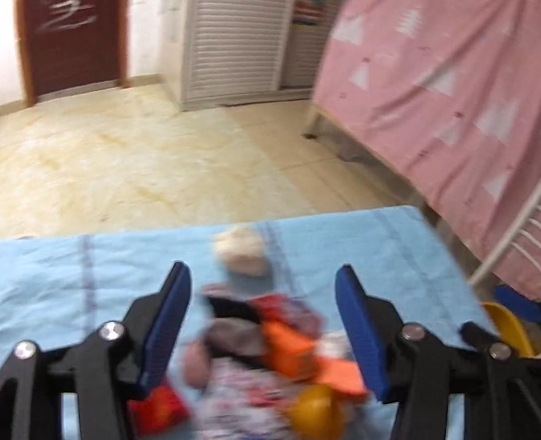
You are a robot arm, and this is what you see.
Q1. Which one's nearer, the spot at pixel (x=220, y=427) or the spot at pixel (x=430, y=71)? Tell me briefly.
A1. the spot at pixel (x=220, y=427)

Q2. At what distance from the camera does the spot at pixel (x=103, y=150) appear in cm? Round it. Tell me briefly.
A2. 160 centimetres from the camera.

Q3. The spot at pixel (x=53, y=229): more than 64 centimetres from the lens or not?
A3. Yes.

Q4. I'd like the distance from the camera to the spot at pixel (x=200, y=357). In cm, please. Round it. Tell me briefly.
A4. 20 centimetres from the camera.

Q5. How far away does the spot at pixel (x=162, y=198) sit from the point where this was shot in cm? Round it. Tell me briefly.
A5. 142 centimetres.

